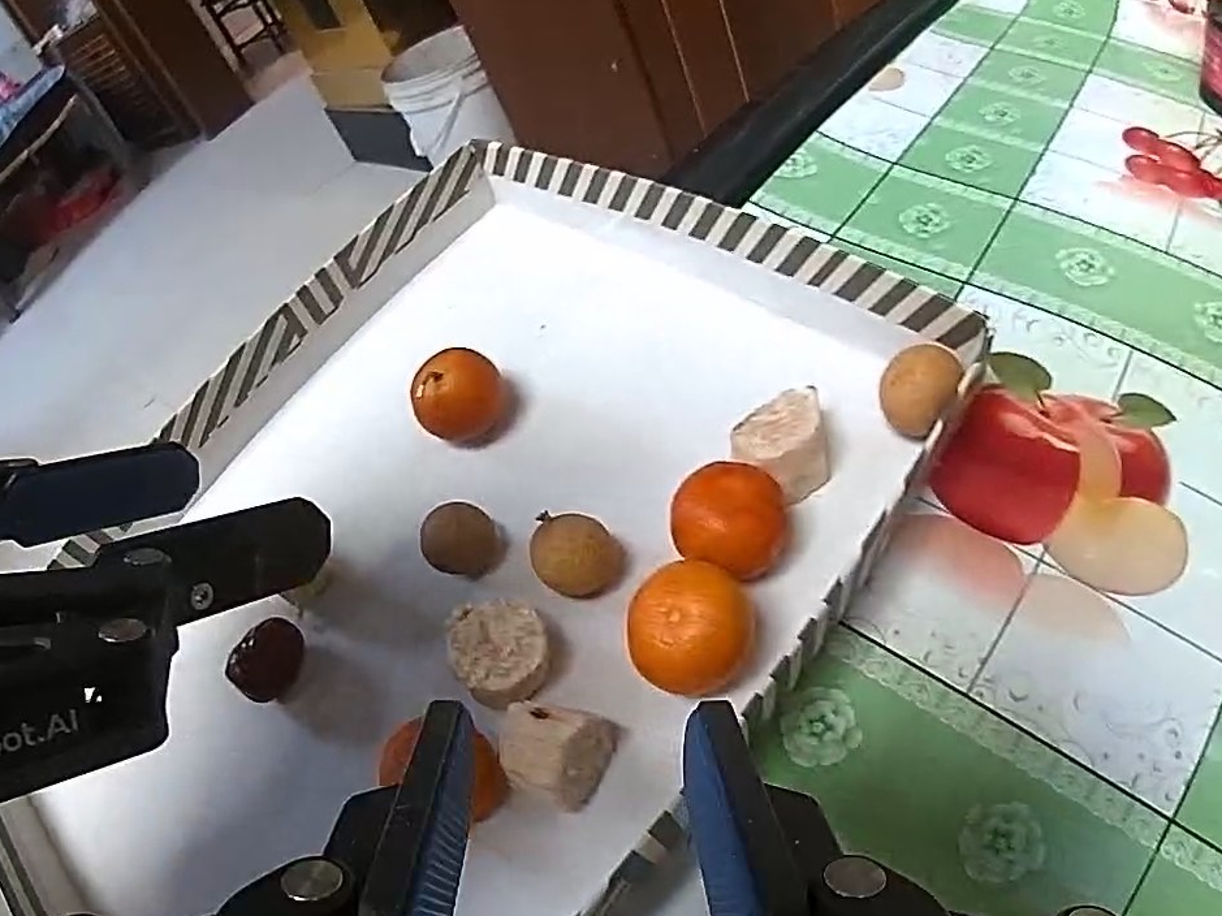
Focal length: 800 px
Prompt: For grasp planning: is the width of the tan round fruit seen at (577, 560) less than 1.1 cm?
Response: no

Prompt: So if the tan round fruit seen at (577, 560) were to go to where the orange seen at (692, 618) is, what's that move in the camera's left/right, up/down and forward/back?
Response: right 2.8 cm, down 1.3 cm and back 2.8 cm

